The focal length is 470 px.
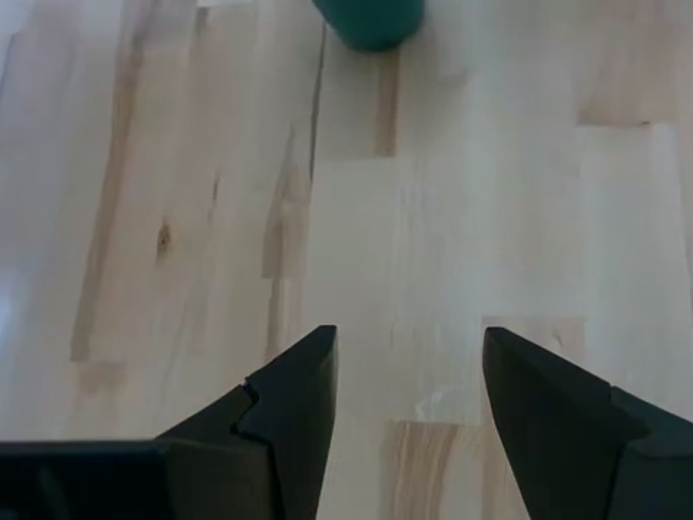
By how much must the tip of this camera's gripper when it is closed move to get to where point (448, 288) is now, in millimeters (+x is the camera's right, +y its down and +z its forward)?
(39, -5, 139)

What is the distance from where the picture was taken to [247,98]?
0.308 m

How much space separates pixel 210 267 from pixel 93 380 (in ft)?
0.309

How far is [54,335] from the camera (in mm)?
292

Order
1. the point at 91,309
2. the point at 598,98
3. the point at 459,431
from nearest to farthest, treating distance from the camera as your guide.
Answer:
the point at 459,431, the point at 598,98, the point at 91,309

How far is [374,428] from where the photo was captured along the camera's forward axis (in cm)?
23.7

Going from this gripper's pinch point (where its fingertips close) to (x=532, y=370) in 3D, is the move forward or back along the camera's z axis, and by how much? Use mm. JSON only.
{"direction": "back", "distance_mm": 29}

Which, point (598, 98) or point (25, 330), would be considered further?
point (25, 330)

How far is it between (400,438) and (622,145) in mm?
197

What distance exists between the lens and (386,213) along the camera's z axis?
10.48 inches

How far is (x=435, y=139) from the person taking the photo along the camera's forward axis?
0.272 meters

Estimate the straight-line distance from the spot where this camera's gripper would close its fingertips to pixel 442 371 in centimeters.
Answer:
13.8

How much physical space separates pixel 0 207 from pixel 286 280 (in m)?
0.215

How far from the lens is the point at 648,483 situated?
51mm

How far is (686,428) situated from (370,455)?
19.4 centimetres

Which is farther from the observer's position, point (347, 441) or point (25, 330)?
point (25, 330)

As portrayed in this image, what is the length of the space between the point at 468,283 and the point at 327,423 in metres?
0.169

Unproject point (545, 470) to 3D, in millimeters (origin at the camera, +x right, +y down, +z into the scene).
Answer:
(33, 35, 76)

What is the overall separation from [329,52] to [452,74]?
81 mm

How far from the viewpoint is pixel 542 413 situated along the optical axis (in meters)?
0.076

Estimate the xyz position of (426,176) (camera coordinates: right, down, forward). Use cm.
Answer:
(4.6, -4.7, 26.7)

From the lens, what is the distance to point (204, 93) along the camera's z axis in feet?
1.037

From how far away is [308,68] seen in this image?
30.4 cm

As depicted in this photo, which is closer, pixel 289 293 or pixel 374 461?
pixel 374 461

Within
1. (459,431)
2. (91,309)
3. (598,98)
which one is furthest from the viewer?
(91,309)

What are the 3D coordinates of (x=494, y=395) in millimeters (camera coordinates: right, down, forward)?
(31, 29, 97)

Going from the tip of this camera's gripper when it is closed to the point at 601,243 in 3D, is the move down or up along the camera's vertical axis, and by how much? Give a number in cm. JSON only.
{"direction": "up", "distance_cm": 2.9}
